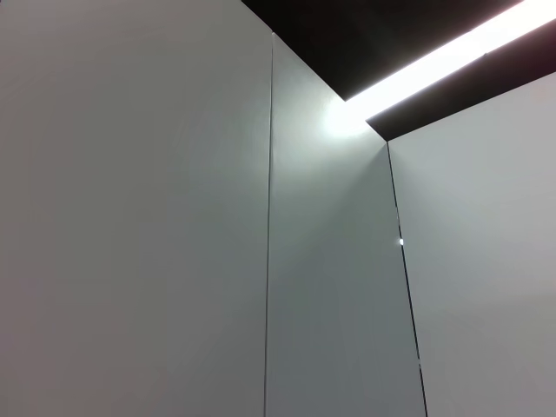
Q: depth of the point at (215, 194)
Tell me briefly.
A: The point at (215, 194) lies at roughly 64.4cm from the camera.
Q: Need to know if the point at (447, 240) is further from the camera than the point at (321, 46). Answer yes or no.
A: No
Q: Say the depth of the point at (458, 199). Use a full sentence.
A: The camera's distance to the point at (458, 199) comes out to 104.2cm.
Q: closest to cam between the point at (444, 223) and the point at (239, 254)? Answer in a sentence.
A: Comparing the point at (444, 223) with the point at (239, 254), the nearer to the camera is the point at (239, 254).
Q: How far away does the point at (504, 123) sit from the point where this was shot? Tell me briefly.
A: The depth at the point at (504, 123) is 102.6cm.
